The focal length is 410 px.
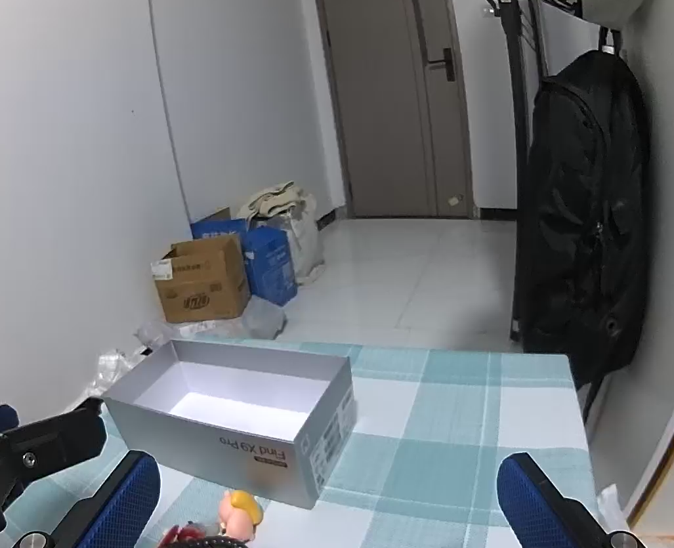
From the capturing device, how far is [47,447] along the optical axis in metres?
0.095

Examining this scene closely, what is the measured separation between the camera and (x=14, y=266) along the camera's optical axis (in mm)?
783

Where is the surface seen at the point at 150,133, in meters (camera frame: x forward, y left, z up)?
(1.216, 0.620, 0.497)

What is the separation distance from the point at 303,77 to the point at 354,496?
8.024 ft

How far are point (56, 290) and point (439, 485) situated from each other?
3.522 ft

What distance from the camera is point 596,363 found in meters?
0.433

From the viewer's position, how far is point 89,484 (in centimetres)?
25.4

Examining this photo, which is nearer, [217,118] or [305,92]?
[217,118]

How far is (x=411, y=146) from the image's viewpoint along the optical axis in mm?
2416

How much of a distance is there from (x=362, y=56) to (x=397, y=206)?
3.328ft

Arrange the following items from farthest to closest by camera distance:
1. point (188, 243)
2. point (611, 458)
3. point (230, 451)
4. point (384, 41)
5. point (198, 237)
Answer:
point (384, 41) > point (198, 237) > point (188, 243) > point (611, 458) > point (230, 451)

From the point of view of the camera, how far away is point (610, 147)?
13.95 inches

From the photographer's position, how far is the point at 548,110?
425 mm

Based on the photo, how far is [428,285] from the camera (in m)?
1.576

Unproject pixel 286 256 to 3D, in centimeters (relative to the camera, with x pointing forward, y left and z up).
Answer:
(154.2, 19.2, 6.7)

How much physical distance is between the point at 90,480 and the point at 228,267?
93.9cm

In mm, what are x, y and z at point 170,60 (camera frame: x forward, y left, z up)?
(1260, 595, 812)

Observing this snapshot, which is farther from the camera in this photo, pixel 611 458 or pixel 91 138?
pixel 91 138

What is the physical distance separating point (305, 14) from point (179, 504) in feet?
8.926

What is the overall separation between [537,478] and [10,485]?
0.137 metres

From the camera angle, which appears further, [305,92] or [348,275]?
[305,92]

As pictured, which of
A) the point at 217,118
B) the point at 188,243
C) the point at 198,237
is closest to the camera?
the point at 188,243

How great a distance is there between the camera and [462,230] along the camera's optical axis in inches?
87.50
